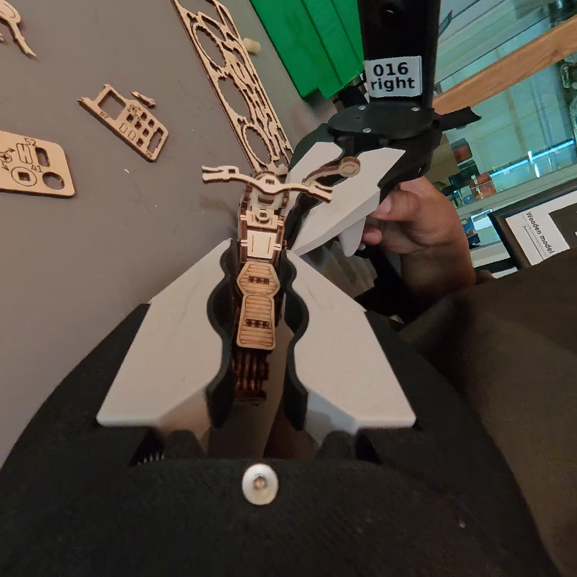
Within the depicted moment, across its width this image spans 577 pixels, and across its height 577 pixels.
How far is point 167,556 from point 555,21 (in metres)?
6.042

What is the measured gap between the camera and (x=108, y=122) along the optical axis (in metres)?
0.131

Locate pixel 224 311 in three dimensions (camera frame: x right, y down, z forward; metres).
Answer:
(-0.021, 0.007, 0.097)

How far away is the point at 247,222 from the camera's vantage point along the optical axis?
0.137 metres

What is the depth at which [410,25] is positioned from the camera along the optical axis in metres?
0.183

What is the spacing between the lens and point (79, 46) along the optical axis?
13.3cm

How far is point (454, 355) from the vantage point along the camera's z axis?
0.773 feet

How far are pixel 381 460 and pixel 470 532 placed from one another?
16 mm

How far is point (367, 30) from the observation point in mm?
195

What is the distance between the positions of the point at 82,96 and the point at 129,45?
0.200 feet

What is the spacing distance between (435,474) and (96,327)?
0.364 feet

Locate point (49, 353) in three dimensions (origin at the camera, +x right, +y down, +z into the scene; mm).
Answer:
(-78, 21, 93)

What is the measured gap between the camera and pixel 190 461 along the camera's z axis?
0.175 feet

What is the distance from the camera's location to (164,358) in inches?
2.98

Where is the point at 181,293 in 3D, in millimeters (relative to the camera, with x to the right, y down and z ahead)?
(-36, 1, 98)

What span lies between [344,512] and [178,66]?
0.810 ft

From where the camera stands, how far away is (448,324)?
0.264 metres

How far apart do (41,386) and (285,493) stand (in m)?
0.085
